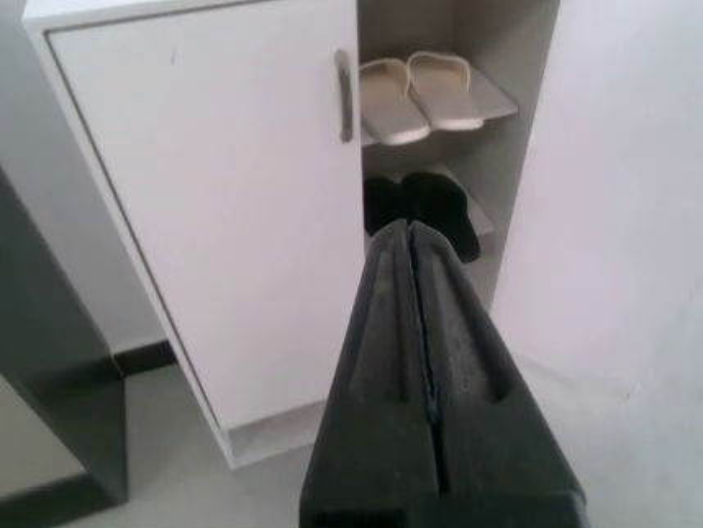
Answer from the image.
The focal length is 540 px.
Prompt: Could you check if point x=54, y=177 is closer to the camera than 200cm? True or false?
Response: True

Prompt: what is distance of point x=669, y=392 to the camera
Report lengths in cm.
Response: About 108.4cm

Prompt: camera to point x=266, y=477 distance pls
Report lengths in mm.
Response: About 997mm

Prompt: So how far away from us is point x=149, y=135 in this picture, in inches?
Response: About 19.6in

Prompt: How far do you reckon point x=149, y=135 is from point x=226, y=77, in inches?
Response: About 3.5in

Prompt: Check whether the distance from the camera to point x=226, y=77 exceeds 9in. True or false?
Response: True

